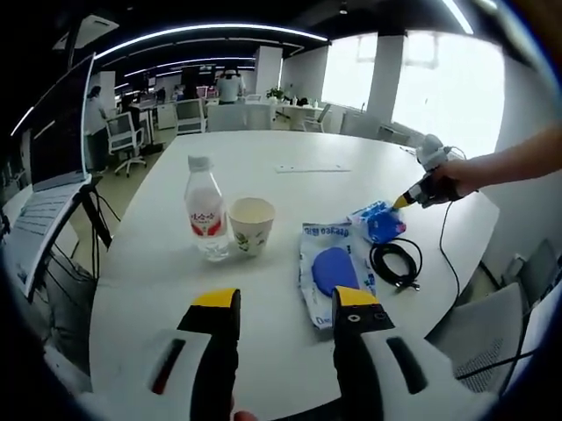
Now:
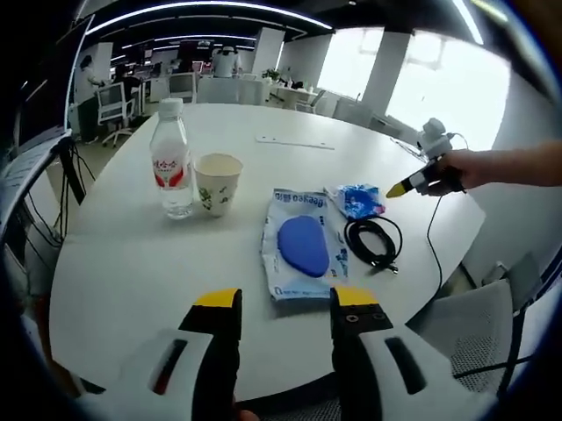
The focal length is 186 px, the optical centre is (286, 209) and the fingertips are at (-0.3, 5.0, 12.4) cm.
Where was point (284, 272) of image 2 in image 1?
[321, 302]
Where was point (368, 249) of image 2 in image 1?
[392, 271]
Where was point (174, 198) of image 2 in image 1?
[210, 243]
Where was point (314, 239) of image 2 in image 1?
[344, 268]
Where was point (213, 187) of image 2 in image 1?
[250, 232]
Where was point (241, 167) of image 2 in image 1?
[274, 212]
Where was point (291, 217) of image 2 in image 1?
[322, 251]
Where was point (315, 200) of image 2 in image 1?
[341, 231]
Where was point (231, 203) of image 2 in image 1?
[266, 244]
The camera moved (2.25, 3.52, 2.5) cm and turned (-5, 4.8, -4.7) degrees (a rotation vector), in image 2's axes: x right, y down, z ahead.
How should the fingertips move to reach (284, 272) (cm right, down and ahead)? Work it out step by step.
Same point in image 1: (321, 302)
Lens distortion: too large to triangulate
Depth ≈ 22.3 cm
Right of the camera ≈ -0.3 cm
Down from the camera ≈ 7.9 cm
Offset = (right, down, depth) − fingertips = (-0.3, 7.9, 22.3) − (-0.3, 5.0, 12.4) = (0.0, 2.9, 9.9) cm
Between the fingers? no
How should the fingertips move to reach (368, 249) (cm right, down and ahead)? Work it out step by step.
Same point in image 1: (392, 271)
Lens distortion: too large to triangulate
Depth ≈ 28.4 cm
Right of the camera ≈ 13.7 cm
Down from the camera ≈ 6.8 cm
Offset = (right, down, depth) − fingertips = (13.7, 6.8, 28.4) − (-0.3, 5.0, 12.4) = (14.0, 1.8, 16.0) cm
Between the fingers? no
